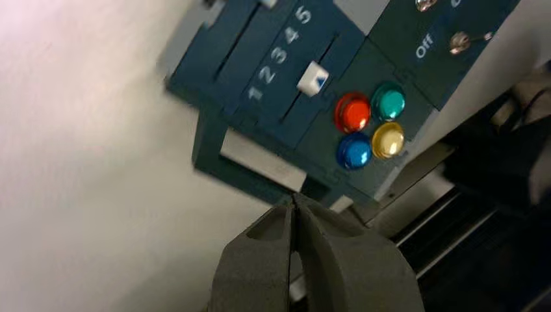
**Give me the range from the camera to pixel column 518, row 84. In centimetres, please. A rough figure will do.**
41 cm

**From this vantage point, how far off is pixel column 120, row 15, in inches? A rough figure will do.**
9 in

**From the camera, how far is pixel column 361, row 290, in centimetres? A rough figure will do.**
7 cm

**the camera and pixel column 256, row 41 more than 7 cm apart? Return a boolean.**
true

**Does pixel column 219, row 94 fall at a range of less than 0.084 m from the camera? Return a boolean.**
false

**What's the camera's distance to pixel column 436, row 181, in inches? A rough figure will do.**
16 in

